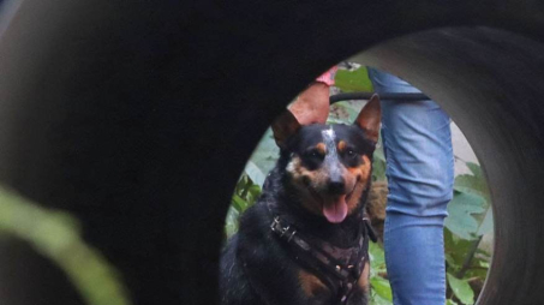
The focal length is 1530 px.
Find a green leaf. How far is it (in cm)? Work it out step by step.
Position in the image: (465, 214)
Opposite edges: (459, 235), (471, 193)
Apparent size = √((471 - 459)² + (235 - 193)²) = 44 px
True size ≈ 11.6 cm
Depth = focal length × true size / apparent size = 1530 × 11.6 / 44 = 403.4 cm
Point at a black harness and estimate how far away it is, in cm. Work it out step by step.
Position in the image: (329, 263)
Opposite edges: (278, 215), (351, 293)
Apparent size = √((351 - 278)² + (293 - 215)²) = 107 px
True size ≈ 21.0 cm
Depth = focal length × true size / apparent size = 1530 × 21.0 / 107 = 300.3 cm
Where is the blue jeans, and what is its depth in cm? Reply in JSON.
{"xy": [417, 211], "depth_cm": 284.3}
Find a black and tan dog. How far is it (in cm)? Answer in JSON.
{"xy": [305, 252], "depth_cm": 298.0}
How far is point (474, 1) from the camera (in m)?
1.774
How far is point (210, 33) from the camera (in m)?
1.601
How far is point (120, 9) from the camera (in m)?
1.564
